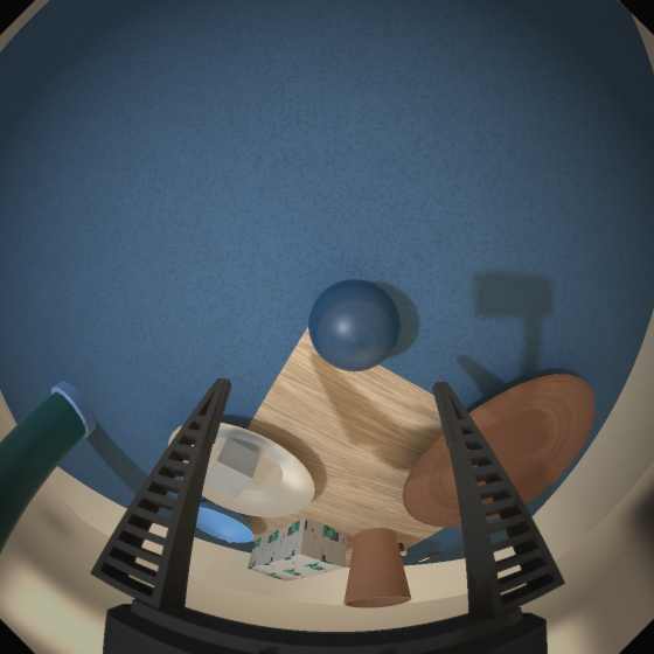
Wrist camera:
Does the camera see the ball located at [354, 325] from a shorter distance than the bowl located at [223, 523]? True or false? true
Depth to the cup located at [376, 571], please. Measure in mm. 236 mm
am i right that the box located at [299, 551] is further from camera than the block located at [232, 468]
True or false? true
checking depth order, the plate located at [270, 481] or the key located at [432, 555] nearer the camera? the plate
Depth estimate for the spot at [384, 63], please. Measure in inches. 4.9 in
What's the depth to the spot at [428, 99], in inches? 5.3 in
